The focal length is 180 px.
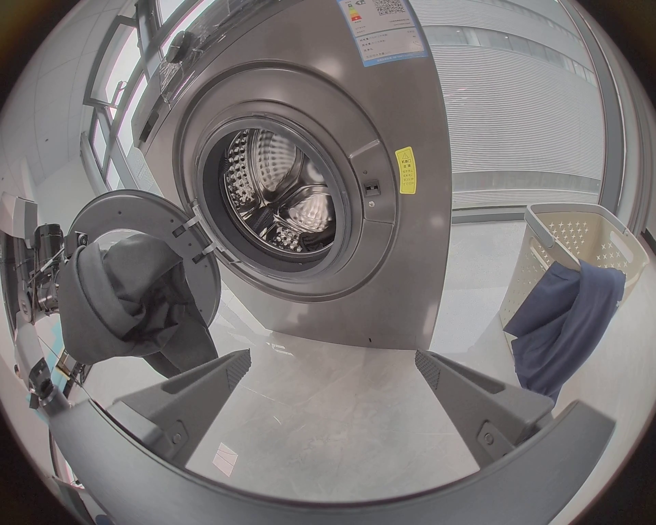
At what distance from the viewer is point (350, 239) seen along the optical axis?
0.275 meters

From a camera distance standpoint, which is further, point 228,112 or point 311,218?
point 311,218

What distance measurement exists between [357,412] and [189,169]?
666 millimetres

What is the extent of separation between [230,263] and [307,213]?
313 millimetres

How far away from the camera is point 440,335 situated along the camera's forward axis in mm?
441

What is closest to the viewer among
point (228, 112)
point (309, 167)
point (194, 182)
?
point (228, 112)

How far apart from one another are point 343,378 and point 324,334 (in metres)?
0.142

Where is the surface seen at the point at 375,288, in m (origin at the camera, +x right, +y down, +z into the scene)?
(0.088, 0.050, 0.324)

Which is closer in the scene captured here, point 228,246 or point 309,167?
point 228,246

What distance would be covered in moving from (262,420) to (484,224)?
124.7cm

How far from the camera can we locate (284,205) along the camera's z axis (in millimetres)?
622

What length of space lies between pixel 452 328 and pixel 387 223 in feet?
1.412

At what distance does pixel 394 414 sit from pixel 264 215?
2.255 feet

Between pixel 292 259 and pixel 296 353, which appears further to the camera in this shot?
pixel 296 353

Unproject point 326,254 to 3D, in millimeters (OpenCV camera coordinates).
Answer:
(-4, -18, 382)

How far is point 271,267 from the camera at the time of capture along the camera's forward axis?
406 millimetres

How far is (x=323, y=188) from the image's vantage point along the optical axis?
1.703 feet

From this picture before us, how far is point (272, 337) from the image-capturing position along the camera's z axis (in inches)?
24.63

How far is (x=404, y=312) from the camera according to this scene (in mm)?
345

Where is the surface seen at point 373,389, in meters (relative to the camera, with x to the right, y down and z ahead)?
(0.117, 0.329, 0.390)

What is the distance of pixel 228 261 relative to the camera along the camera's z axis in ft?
1.404

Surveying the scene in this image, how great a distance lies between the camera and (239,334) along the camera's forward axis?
687mm

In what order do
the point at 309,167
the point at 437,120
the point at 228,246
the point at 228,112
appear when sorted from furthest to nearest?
the point at 309,167, the point at 228,246, the point at 228,112, the point at 437,120
